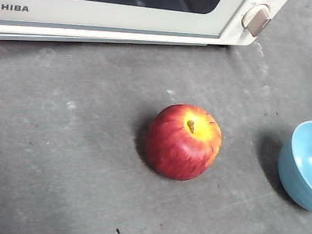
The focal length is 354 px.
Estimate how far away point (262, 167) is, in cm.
45.5
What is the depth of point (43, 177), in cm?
31.3
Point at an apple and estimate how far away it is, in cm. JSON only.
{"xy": [183, 141], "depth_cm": 32.7}
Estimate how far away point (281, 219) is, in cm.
42.5
